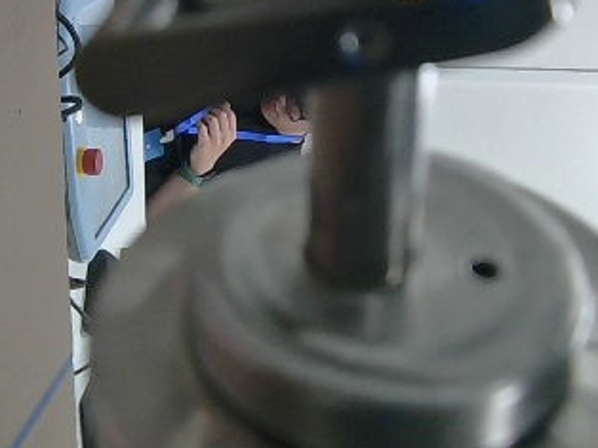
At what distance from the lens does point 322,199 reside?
138 millimetres

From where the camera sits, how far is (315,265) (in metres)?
0.14

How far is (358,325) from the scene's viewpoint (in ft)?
0.44

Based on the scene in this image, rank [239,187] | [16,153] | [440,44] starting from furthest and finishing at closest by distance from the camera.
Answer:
[16,153] > [239,187] > [440,44]

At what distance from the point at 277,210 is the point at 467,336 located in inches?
1.67

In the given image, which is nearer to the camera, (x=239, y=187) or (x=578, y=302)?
(x=578, y=302)

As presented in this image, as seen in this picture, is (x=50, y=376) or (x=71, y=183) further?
(x=71, y=183)

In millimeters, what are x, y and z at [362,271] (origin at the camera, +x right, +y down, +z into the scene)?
(10, 7, 140)

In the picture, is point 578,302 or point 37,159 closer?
point 578,302

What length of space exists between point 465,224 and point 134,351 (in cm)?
5.9

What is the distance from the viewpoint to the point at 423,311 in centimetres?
13.7

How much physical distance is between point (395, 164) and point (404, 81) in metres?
0.01

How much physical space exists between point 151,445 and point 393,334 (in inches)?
1.53

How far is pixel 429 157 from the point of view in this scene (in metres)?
0.17

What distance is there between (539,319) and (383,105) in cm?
3.9

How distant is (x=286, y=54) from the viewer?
125 millimetres

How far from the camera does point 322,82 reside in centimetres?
12.5

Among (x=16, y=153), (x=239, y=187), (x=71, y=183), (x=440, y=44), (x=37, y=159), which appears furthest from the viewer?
(x=71, y=183)

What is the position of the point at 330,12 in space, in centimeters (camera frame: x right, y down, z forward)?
(0.4, -2.9, 12.1)

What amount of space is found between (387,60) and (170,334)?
2.25 inches

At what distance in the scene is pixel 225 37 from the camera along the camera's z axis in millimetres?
127

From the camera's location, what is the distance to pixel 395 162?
13.3cm

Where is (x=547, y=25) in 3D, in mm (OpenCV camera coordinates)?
(36, -29, 126)
